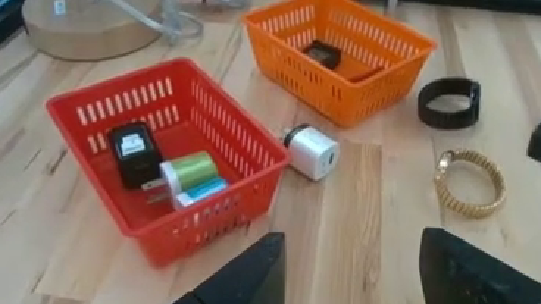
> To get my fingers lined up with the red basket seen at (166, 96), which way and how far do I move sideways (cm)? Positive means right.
-13.3
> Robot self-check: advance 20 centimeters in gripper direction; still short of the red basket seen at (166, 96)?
Yes
